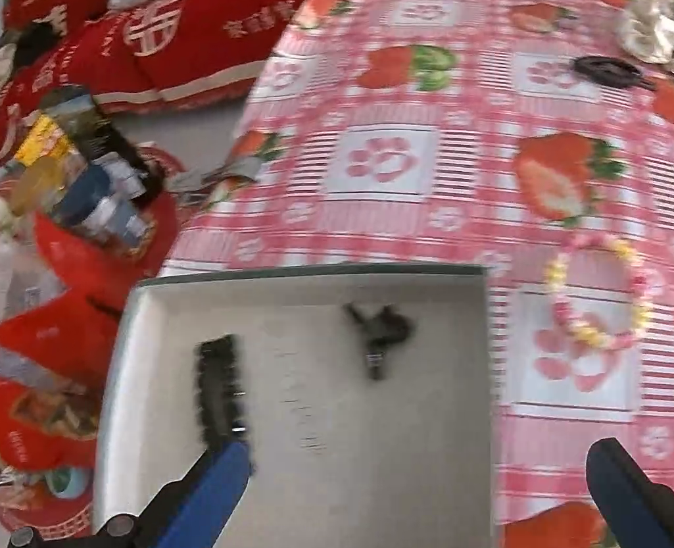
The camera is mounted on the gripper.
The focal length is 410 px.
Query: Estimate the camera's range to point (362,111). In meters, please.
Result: Its depth is about 0.305 m.
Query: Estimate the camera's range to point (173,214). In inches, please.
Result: It's roughly 23.8 in from the lens.
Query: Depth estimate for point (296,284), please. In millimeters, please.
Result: Maybe 215 mm.
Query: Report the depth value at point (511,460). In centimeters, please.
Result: Maybe 16.5 cm.
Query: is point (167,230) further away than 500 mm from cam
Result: Yes.
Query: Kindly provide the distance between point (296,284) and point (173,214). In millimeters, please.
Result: It's about 469 mm.
